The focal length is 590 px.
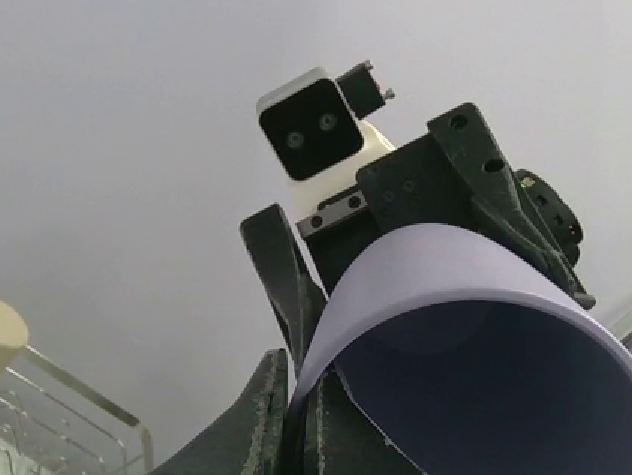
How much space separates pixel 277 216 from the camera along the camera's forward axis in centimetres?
26.1

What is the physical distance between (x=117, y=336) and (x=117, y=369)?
45 millimetres

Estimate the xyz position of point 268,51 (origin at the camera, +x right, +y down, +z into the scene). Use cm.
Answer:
(-4.9, -19.5, 62.6)

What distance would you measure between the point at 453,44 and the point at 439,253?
0.56 metres

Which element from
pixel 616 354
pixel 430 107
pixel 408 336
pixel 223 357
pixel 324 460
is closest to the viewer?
pixel 324 460

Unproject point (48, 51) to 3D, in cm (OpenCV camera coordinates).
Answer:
(-27.0, -18.8, 60.5)

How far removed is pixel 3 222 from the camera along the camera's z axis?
0.64 meters

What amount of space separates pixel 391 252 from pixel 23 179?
0.58 meters

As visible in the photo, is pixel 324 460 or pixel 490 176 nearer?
pixel 324 460

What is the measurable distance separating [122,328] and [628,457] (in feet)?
2.13

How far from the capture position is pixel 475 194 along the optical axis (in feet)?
0.72

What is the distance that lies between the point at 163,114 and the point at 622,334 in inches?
25.80

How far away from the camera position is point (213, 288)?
70.9cm

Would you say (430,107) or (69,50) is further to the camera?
(430,107)

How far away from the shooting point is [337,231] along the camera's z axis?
0.28m

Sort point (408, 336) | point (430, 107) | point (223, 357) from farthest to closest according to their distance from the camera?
point (223, 357) > point (430, 107) > point (408, 336)

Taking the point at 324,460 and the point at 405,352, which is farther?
the point at 405,352

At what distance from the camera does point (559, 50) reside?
26.30 inches

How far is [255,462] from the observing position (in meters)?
0.08

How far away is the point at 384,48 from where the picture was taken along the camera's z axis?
2.094 ft

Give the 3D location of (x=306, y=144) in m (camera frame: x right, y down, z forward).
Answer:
(-0.005, -0.045, 0.289)

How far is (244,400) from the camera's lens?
4.19 inches

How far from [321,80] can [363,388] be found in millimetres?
152
